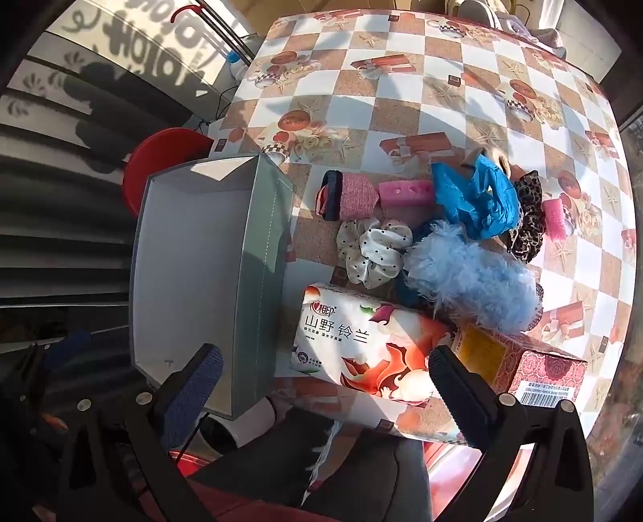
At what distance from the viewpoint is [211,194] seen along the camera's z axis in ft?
1.152

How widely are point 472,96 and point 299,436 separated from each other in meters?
0.656

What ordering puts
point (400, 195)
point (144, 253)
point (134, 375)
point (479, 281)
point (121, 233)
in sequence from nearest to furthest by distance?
1. point (479, 281)
2. point (400, 195)
3. point (144, 253)
4. point (121, 233)
5. point (134, 375)

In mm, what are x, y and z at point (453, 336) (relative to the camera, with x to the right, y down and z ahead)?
(119, 57, 203)

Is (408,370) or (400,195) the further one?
(400,195)

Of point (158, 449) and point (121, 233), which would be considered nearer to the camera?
point (158, 449)

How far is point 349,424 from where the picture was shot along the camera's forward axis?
0.935ft

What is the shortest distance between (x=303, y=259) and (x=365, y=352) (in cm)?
14.4

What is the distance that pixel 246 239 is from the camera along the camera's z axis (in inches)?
8.73

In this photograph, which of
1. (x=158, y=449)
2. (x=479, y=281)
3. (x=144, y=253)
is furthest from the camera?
(x=144, y=253)

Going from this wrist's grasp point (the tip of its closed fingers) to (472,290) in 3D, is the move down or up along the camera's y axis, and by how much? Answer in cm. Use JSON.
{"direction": "up", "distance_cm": 2.3}

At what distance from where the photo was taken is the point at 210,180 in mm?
314

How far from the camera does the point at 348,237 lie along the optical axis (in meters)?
0.286

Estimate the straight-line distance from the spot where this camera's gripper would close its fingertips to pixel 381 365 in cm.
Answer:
11.4

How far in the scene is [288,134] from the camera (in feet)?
1.054

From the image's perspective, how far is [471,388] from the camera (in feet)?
0.234

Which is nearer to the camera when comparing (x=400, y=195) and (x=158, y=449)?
(x=158, y=449)

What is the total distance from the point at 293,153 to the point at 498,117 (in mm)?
307

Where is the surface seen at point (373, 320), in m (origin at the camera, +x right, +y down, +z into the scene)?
(0.045, 0.042, 0.222)

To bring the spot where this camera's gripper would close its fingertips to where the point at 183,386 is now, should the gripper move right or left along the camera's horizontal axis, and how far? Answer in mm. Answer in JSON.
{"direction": "left", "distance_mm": 53}

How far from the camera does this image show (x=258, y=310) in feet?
0.846

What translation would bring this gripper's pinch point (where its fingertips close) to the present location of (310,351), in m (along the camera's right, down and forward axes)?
(-0.015, 0.040, 0.109)

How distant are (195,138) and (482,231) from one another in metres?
0.731

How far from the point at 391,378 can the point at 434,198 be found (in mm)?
184

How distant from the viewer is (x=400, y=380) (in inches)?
8.35

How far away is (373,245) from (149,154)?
2.114 feet

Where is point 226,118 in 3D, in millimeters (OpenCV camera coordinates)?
(-174, -278, 355)
